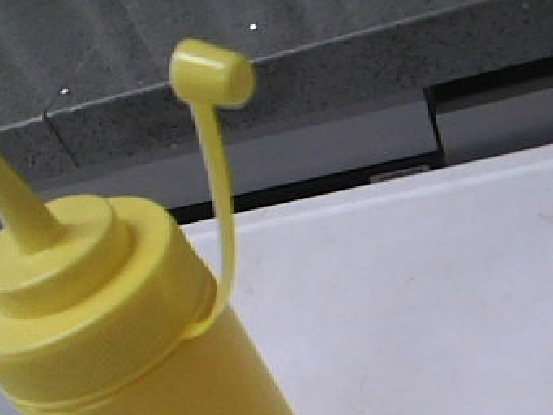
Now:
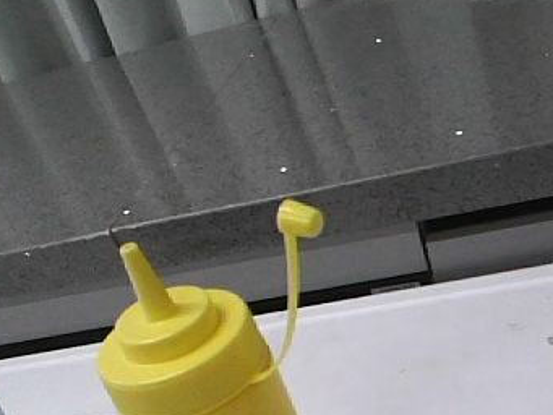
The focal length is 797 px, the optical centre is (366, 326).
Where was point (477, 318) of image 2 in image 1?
[503, 208]
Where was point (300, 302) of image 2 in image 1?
[286, 195]
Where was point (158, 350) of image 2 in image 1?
[40, 297]
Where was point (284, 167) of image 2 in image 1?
[254, 24]
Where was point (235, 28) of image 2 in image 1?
out of view
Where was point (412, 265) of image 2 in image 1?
[420, 143]
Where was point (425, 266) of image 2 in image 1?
[435, 145]
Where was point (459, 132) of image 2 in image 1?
out of view
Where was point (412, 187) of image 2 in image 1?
[417, 41]
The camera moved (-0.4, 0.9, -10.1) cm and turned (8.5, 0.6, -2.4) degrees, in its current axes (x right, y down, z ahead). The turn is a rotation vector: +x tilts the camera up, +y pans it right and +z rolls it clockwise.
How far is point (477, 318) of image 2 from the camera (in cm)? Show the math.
Match in image 1: (503, 208)
Lens distortion: small
Without the rotation = (503, 208) rotated by (-8.5, -0.6, 2.4) degrees = (495, 333)
Disparity in x = 495 - 477 = 18 px
Pixels from centre = 495 - 366 = 129 px
Depth = (focal length × move right - pixels from centre × move ahead) / disparity = (797 × (-0.4) - 129 × (-10.1)) / 18 = (-318.8 - (-1302.9)) / 18 = 984.1 / 18 = 54.7 cm
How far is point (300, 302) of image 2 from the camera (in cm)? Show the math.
Match in image 1: (286, 195)
Lens distortion: small
Without the rotation = (286, 195) rotated by (-8.5, -0.6, 2.4) degrees = (282, 311)
Disparity in x = 282 - 300 = -18 px
Pixels from centre = 282 - 366 = -84 px
Depth = (focal length × move right - pixels from centre × move ahead) / disparity = (797 × (-0.4) - (-84) × (-10.1)) / (-18) = (-318.8 - 848.4) / (-18) = -1167.2 / (-18) = 64.8 cm
